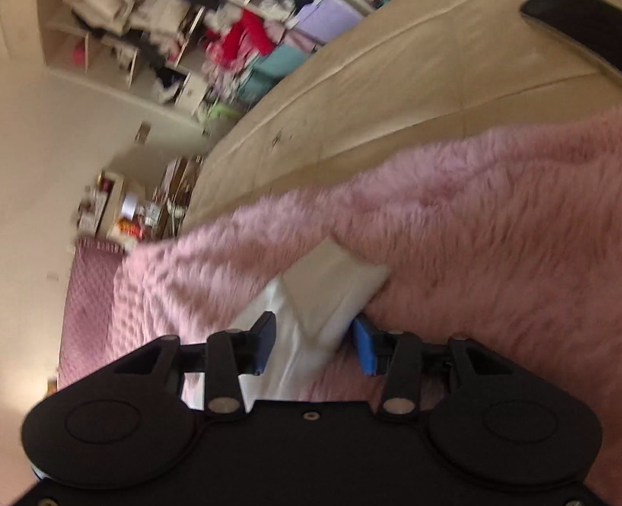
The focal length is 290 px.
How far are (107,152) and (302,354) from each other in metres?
2.52

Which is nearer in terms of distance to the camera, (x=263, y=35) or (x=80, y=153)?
(x=263, y=35)

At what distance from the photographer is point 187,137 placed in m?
2.18

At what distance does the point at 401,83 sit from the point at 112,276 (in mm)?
1987

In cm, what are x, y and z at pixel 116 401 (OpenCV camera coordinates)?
(-4.3, 3.3, 4.9)

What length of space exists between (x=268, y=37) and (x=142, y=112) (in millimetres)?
1406

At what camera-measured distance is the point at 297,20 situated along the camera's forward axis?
120.5cm

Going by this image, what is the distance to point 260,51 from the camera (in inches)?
54.52

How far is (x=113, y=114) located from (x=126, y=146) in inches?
14.14

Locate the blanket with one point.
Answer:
[489, 232]

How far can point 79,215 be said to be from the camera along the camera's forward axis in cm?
171.4

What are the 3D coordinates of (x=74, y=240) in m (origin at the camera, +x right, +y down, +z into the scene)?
(-1.774, -0.089, 1.688)

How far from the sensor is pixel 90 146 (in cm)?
176.9

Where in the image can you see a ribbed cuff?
(334, 272)

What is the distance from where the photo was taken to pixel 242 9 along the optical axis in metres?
1.18

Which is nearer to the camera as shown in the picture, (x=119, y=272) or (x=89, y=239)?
(x=119, y=272)

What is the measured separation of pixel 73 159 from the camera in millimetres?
1686

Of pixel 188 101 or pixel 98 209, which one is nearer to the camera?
pixel 98 209

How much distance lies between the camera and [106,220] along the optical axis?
170.6 cm
